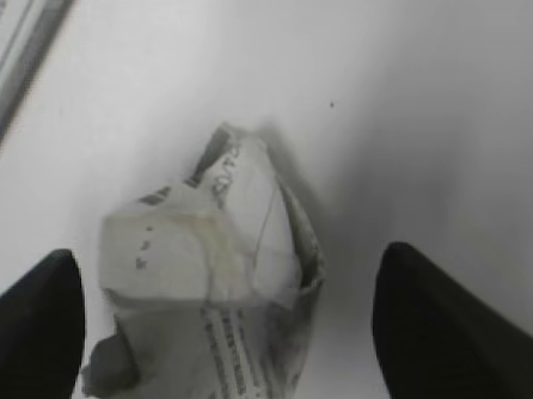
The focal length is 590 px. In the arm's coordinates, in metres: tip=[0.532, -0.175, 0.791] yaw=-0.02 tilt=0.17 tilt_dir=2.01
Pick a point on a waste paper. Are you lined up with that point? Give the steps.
Waste paper: at (212, 301)
Where the gripper would land: (230, 293)
Error right in the image ≈ -0.002 m
Error up in the image ≈ 0.006 m
Image right, in the arm's axes = (cos(yaw), sin(yaw)) = (cos(-0.02), sin(-0.02)) = (1.000, -0.020)
Image up, in the arm's axes = (-sin(yaw), cos(yaw)) = (0.020, 1.000)
Move = error right × image right + error up × image up = -0.002 × (1.000, -0.020) + 0.006 × (0.020, 1.000) = (-0.002, 0.006) m
New position = tip + move = (0.532, -0.175) + (-0.002, 0.006) = (0.530, -0.169) m
Distance to move = √((-0.002)² + 0.006²) = 0.006 m
Lined up (within 0.02 m)? 0.006 < 0.02, so yes
